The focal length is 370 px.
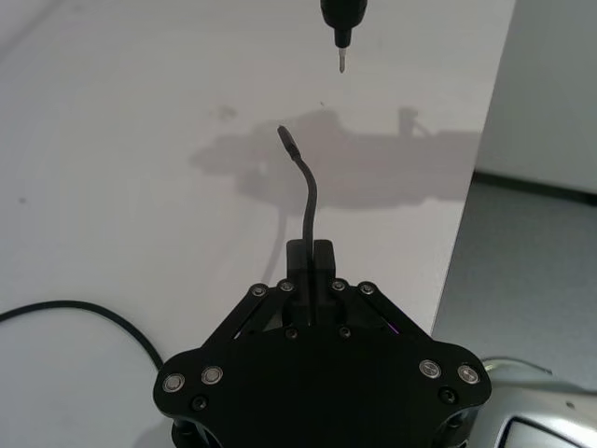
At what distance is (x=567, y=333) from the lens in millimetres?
862

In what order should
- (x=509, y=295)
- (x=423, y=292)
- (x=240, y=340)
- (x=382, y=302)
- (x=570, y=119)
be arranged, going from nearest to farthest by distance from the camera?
(x=240, y=340)
(x=382, y=302)
(x=423, y=292)
(x=570, y=119)
(x=509, y=295)

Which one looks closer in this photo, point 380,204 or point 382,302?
point 382,302

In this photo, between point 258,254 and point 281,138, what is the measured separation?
3.87 inches

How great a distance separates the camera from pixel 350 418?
0.089m

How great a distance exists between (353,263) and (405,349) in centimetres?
12.9

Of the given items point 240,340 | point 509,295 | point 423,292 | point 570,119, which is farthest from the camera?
point 509,295

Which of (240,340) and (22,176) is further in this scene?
(22,176)

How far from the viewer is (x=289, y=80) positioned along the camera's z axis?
12.54 inches

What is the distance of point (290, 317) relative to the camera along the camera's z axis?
146 mm

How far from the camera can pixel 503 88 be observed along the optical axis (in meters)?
0.815

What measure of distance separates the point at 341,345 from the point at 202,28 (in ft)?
1.193

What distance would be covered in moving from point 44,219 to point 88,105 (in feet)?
0.385

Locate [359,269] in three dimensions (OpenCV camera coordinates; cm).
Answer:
(3.8, 2.6, 23.4)

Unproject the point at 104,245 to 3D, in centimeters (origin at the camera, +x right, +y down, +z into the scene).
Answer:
(-13.9, 1.2, 26.1)

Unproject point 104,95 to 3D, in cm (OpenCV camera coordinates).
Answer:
(-17.9, -12.2, 33.4)

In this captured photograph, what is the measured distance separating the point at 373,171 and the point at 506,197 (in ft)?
3.081

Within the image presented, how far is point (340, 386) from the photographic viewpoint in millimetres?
97

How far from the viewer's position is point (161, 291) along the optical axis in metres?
0.241

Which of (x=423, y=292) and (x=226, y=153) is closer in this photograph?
(x=423, y=292)

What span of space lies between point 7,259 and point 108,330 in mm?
105

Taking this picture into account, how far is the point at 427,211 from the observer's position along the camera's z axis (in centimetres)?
24.8

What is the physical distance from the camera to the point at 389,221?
0.247 metres
